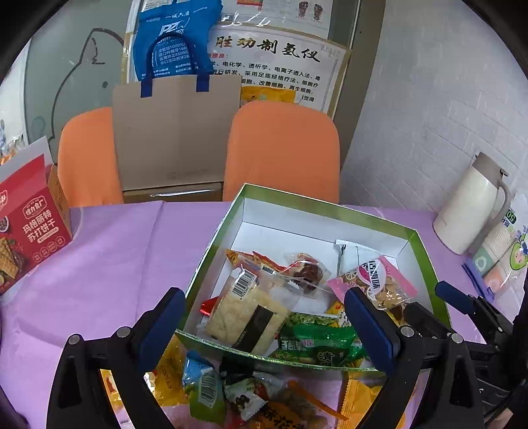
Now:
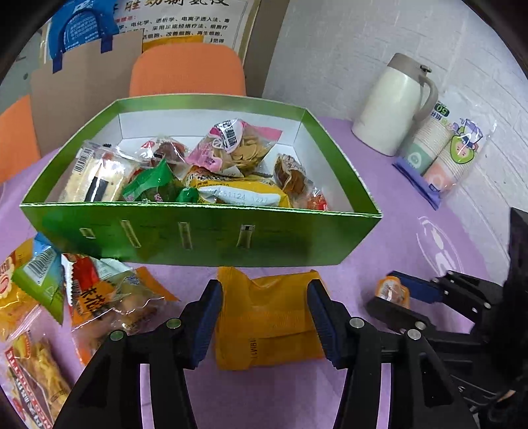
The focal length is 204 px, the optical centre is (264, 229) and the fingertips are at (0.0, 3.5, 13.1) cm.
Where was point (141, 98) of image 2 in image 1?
[268, 190]
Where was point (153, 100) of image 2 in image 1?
[280, 195]
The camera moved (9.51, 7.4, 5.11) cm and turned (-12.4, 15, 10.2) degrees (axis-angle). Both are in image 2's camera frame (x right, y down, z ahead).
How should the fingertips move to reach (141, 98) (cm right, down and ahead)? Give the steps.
Same point in image 1: (268, 190)
Lens distortion: too large to triangulate
Depth by eye ≈ 18.7 cm
Right of the camera ≈ -16.0 cm
Down from the camera ≈ -17.1 cm
From the fingertips = (right, down, depth) − fingertips = (-16.0, -17.1, 18.7) − (0.0, 3.5, 13.1) = (-16.0, -20.6, 5.6) cm
Would closing now pinch that exact spot? no
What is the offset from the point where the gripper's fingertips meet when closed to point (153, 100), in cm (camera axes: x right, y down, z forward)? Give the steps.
Same point in image 1: (280, 195)
Lens distortion: too large to triangulate
Depth by eye ≈ 19.5 cm
Right of the camera ≈ -14.5 cm
Down from the camera ≈ -16.8 cm
From the fingertips = (right, down, depth) − fingertips = (-14.5, -16.8, 19.5) − (0.0, 3.5, 13.1) = (-14.5, -20.3, 6.4) cm
Would closing now pinch that exact spot? no
